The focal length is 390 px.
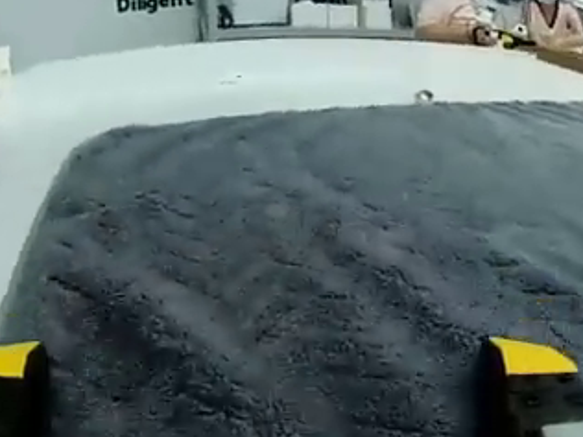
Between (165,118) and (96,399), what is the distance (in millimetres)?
298

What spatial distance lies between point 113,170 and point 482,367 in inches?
9.41

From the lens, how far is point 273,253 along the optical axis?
0.17 m

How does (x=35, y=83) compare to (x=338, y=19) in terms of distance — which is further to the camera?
(x=338, y=19)

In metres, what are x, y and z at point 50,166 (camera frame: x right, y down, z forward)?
(-0.181, -0.035, 0.251)

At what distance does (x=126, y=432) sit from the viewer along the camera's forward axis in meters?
0.09

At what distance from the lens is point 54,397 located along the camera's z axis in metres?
0.10

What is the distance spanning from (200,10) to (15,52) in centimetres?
135.3

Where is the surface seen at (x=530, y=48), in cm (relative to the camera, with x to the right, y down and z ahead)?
(107.5, -70.4, 136.3)

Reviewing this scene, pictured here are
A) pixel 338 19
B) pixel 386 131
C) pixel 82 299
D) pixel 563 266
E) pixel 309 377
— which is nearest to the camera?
pixel 309 377

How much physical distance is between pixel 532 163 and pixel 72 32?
2.78m

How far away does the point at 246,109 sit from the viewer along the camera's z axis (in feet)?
1.22

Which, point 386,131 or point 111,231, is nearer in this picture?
point 111,231

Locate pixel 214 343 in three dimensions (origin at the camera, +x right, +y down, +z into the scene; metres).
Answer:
(-0.025, 0.043, 0.125)

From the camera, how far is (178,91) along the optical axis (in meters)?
0.45

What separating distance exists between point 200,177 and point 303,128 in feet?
0.40

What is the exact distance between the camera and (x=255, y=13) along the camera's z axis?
2211mm

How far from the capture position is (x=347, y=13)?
2.42m

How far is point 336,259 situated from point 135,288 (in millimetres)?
85

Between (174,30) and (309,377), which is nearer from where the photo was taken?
(309,377)

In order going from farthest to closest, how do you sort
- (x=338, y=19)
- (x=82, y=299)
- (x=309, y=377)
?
1. (x=338, y=19)
2. (x=82, y=299)
3. (x=309, y=377)

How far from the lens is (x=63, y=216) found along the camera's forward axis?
18.9cm

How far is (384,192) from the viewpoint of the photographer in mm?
222
